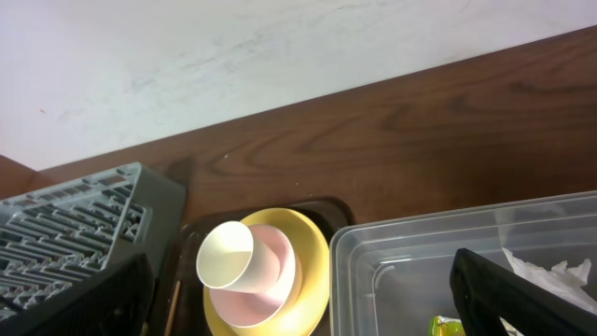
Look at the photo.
> what sideways move puts the gripper in line with the cream cup at pixel x=229, y=257 in mm? Use a full sentence.
Relative to the jaws, the side-to-side position of the cream cup at pixel x=229, y=257 is 77 millimetres left.
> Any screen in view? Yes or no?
No.
